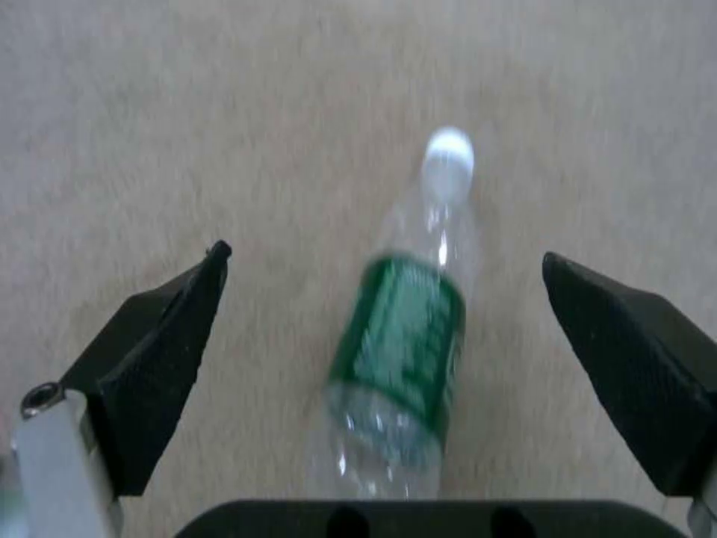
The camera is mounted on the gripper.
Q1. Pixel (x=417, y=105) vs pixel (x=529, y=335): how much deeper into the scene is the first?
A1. 0.052 meters.

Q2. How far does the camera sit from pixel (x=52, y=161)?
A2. 0.212 meters.

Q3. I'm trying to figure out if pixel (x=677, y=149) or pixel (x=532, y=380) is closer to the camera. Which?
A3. Pixel (x=532, y=380).

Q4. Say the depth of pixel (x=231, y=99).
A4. 0.226 meters.

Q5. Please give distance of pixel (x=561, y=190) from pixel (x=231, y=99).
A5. 0.203 meters.

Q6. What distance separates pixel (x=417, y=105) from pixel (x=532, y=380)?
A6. 0.139 meters.

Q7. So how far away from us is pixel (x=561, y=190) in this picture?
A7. 0.211 meters.

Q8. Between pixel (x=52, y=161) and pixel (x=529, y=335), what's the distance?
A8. 0.276 meters.

